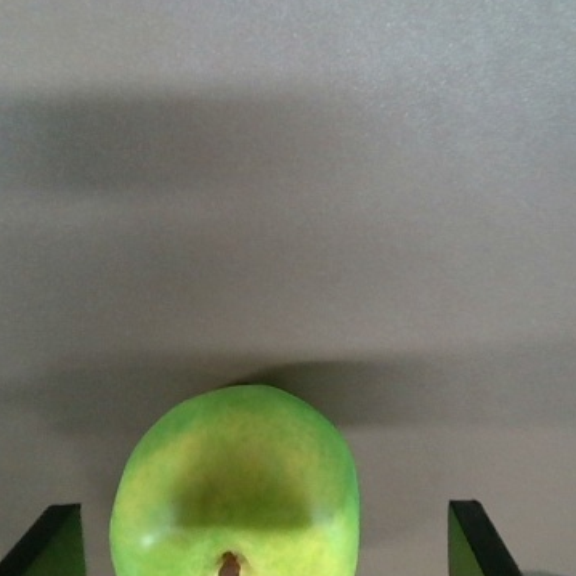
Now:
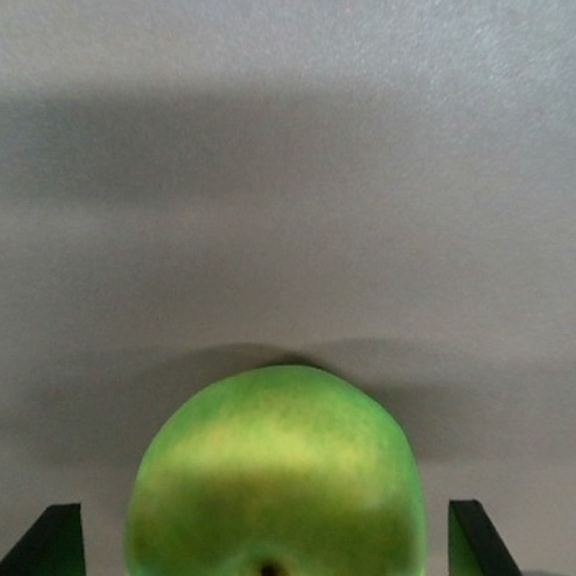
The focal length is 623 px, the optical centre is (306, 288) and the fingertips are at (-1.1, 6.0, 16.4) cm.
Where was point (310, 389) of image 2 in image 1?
[266, 406]
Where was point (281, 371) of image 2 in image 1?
[243, 391]
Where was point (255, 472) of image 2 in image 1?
[218, 475]
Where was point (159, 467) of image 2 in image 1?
[141, 470]
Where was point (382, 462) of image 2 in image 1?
[323, 467]
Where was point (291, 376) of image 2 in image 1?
[250, 395]
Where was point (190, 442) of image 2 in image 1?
[166, 449]
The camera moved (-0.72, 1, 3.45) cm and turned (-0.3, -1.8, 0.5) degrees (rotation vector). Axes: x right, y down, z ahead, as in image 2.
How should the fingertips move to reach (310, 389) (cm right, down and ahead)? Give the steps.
Same point in image 1: (266, 406)
Lens distortion: small
With the camera's turn undone = (266, 406) rotated by (0.3, 1.8, -0.5) degrees = (287, 403)
Disparity in x = 287 − 310 = -23 px
Pixels from centre = 287 − 306 = -19 px
Depth = (focal length × move right − pixels from centre × move ahead) ÷ disparity = (623 × (-0.72) − (-19) × 3.45) ÷ (-23) = (-448.56 − (-65.55)) ÷ (-23) = -383.01 ÷ (-23) = 16.7 cm
Right of the camera = (x − centre x) × depth ÷ focal length = (310 − 306) × 16.7 ÷ 623 = 0.1 cm
Down from the camera = (y − centre y) × depth ÷ focal length = (389 − 288) × 16.7 ÷ 623 = 2.7 cm
Offset = (right, down, depth) − fingertips = (0.1, 2.7, 16.7) − (-1.1, 6.0, 16.4) = (1.2, -3.3, 0.3) cm
Would closing now pinch that exact spot? no
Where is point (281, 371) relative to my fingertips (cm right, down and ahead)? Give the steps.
Same point in image 1: (243, 391)
Lens distortion: small
With the camera's turn undone = (243, 391) rotated by (0.3, 1.8, -0.5) degrees = (264, 388)
Disparity in x = 264 − 281 = -17 px
Pixels from centre = 264 − 306 = -42 px
Depth = (focal length × move right − pixels from centre × move ahead) ÷ disparity = (623 × (-0.72) − (-42) × 3.45) ÷ (-17) = (-448.56 − (-144.9)) ÷ (-17) = -303.66 ÷ (-17) = 17.9 cm
Right of the camera = (x − centre x) × depth ÷ focal length = (281 − 306) × 17.9 ÷ 623 = -0.7 cm
Down from the camera = (y − centre y) × depth ÷ focal length = (371 − 288) × 17.9 ÷ 623 = 2.4 cm
Offset = (right, down, depth) − fingertips = (-0.7, 2.4, 17.9) − (-1.1, 6.0, 16.4) = (0.4, -3.6, 1.5) cm
Would closing now pinch that exact spot? no
